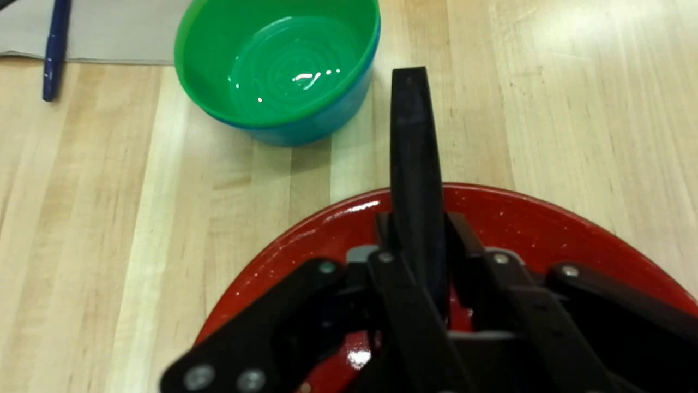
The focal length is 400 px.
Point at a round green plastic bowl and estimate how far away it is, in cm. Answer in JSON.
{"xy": [294, 59], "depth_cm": 26.6}
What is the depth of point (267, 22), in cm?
27.3
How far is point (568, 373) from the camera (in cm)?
7.3
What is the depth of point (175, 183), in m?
0.270
